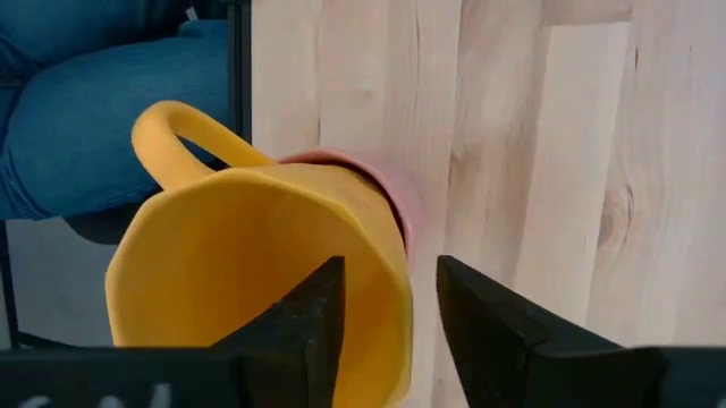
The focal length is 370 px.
[INFO] farther one between the surface at (x=28, y=160) and the surface at (x=513, y=268): the surface at (x=28, y=160)
[INFO] sensor-to-surface at (x=416, y=198) distance: 24.5 cm
[INFO] the surface at (x=634, y=296) depth estimate: 21.7 cm
[INFO] far object the surface at (x=329, y=269) vs the surface at (x=550, y=90): the surface at (x=550, y=90)
[INFO] depth to the surface at (x=501, y=238): 23.4 cm
[INFO] direct distance the surface at (x=513, y=268)–the surface at (x=634, y=296): 6.9 cm
